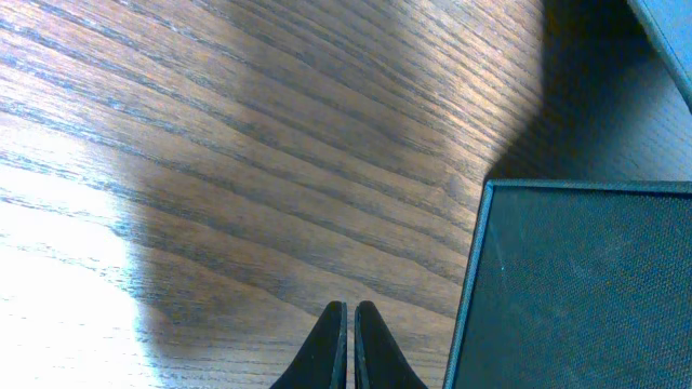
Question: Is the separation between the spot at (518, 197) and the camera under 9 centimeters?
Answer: No.

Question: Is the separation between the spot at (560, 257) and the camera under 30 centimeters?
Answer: Yes.

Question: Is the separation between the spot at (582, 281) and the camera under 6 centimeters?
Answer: No.

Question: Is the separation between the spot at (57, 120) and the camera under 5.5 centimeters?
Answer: No.

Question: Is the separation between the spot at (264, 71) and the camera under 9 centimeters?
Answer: No.

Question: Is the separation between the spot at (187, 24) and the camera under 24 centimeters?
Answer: Yes.

